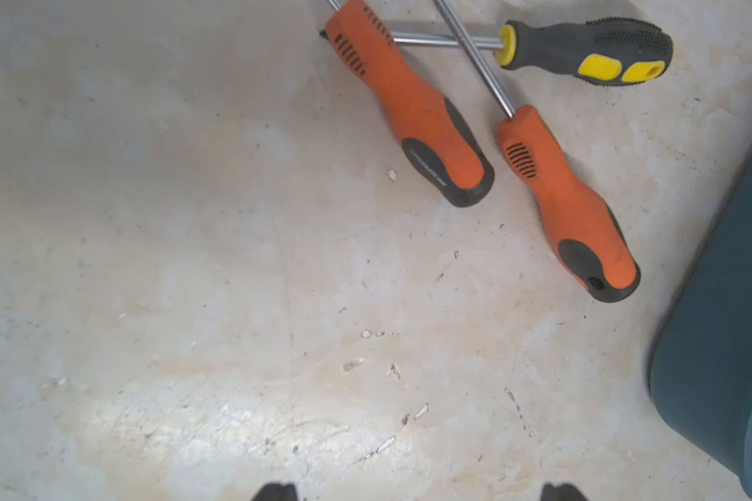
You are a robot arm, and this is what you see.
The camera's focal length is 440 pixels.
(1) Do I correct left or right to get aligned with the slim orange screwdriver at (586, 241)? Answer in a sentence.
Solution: Aligning the TCP with the slim orange screwdriver at (586, 241) requires a shift to the right.
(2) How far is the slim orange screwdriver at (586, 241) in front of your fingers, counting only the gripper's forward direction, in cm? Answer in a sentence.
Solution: Measured along the approach axis, the fingertips are short of the slim orange screwdriver at (586, 241) by 11.2cm.
